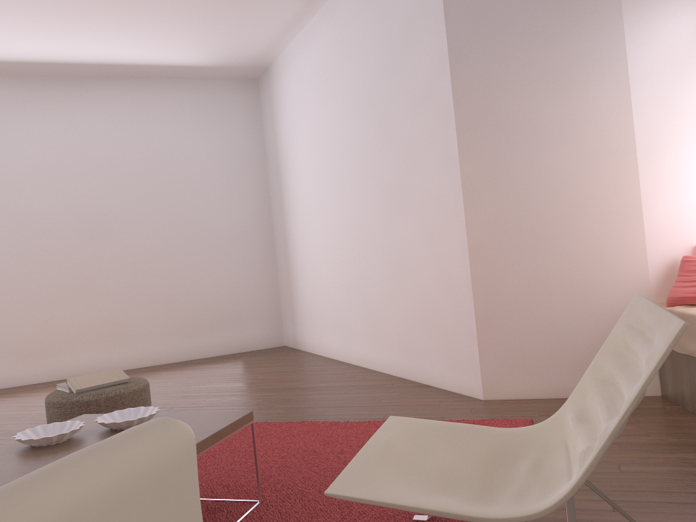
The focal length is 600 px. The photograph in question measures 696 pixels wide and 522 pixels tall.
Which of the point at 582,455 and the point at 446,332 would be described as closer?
the point at 582,455

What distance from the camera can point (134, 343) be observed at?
263 inches

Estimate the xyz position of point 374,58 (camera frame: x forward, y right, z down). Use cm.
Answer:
(463, 20, -156)

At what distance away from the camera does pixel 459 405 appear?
370 centimetres

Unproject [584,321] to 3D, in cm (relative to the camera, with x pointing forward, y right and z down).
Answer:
(357, 140, 36)

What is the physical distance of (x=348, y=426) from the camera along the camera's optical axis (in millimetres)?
3417

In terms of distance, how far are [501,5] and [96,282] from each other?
5.02 m

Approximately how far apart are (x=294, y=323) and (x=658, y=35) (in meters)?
4.67

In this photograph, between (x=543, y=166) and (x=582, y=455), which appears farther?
(x=543, y=166)

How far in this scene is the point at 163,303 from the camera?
6813mm

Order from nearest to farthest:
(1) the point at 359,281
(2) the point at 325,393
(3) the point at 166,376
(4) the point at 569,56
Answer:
(4) the point at 569,56, (2) the point at 325,393, (1) the point at 359,281, (3) the point at 166,376

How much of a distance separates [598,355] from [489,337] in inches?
72.1

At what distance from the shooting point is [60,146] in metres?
6.49

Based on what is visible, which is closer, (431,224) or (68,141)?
(431,224)

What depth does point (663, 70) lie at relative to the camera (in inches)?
135

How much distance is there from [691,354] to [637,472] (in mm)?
871

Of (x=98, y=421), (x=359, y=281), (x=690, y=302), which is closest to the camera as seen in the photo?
(x=98, y=421)

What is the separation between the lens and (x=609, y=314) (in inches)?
139

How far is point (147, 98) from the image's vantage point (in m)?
6.83

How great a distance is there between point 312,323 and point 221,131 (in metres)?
2.57

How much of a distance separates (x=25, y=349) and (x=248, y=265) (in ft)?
8.24

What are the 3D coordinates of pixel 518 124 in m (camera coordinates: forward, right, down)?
(3.65, 1.03, -0.83)

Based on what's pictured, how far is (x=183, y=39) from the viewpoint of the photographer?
5817mm
